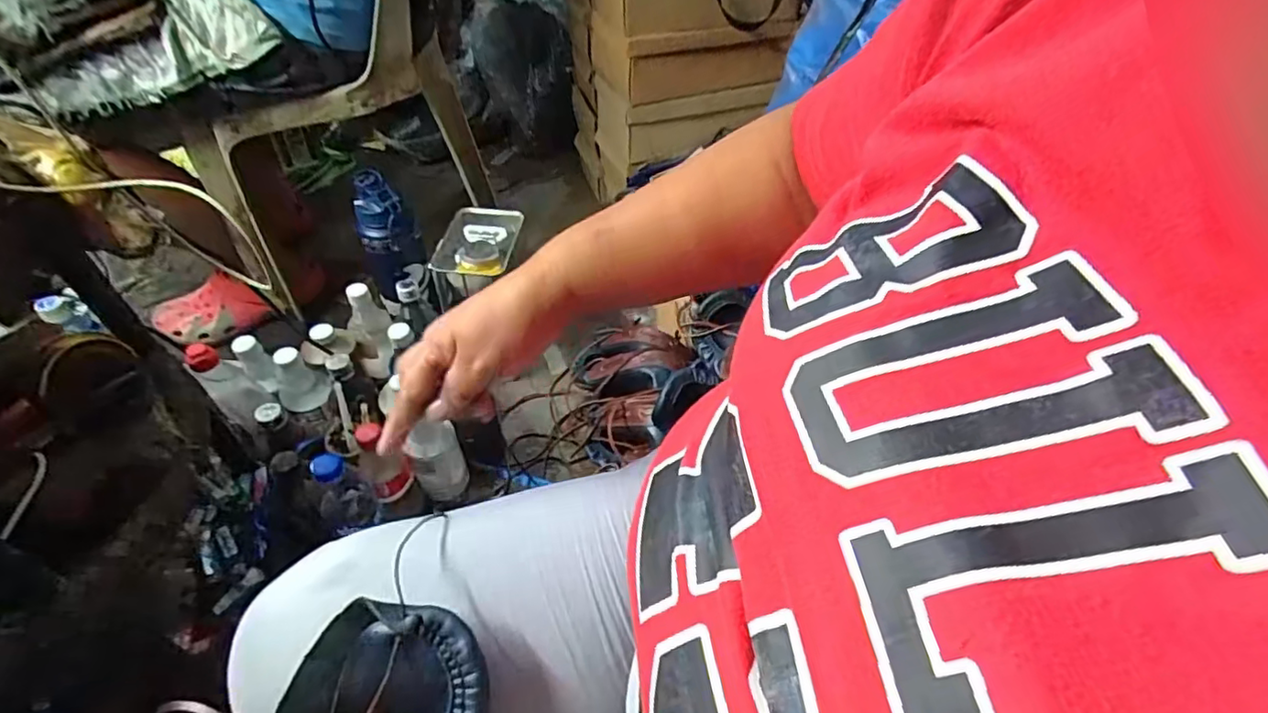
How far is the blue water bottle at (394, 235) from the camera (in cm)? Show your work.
Edge pixels: (354, 173), (397, 302)
Actual size ~ 20.6 cm
Size in pixels = sqrt((397 - 354)**2 + (302 - 173)**2) = 136 px
Focal length ~ 600 px
Depth = focal length * actual size / size in pixels = 600 * 20.6 / 136 = 90.9 cm
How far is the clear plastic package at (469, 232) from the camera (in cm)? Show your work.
Edge pixels: (431, 269), (524, 215)
Actual size ~ 15.9 cm
Size in pixels = sqrt((524 - 431)**2 + (269 - 215)**2) = 108 px
Depth = focal length * actual size / size in pixels = 600 * 15.9 / 108 = 88.3 cm
